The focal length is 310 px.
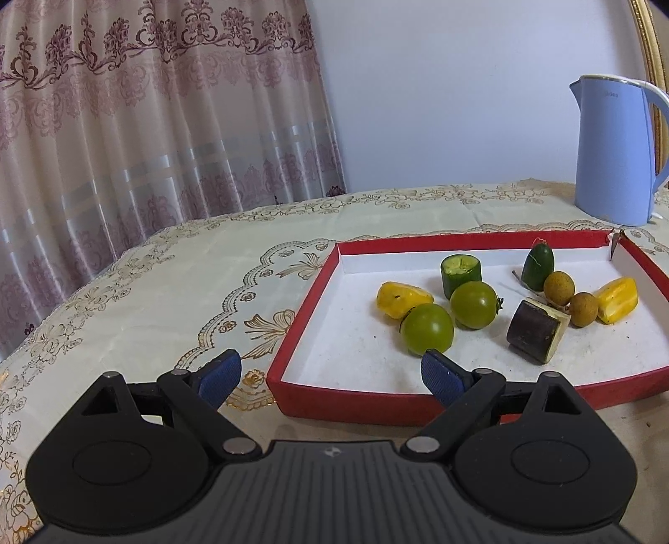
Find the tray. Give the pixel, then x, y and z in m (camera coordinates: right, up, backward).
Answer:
(351, 400), at (0.010, -0.061, -0.149)

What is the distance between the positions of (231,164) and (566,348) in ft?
3.249

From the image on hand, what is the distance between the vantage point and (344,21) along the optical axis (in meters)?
0.952

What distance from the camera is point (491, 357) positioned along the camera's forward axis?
18.8cm

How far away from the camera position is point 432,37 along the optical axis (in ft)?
2.744

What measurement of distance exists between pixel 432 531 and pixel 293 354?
0.171 meters

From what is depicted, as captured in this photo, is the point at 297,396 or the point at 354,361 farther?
the point at 354,361

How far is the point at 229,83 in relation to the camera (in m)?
0.836

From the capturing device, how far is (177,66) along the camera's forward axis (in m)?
0.745

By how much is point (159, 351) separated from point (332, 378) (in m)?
0.174

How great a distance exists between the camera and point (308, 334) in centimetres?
23.0

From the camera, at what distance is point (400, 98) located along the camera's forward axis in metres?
1.039

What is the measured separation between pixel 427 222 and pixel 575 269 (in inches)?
8.59

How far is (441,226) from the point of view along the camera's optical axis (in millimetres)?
400

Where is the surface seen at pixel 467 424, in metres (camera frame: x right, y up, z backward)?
(0.033, -0.036, -0.066)

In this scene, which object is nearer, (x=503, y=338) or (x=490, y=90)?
(x=503, y=338)

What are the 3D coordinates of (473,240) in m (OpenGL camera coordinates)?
(0.137, 0.037, -0.282)
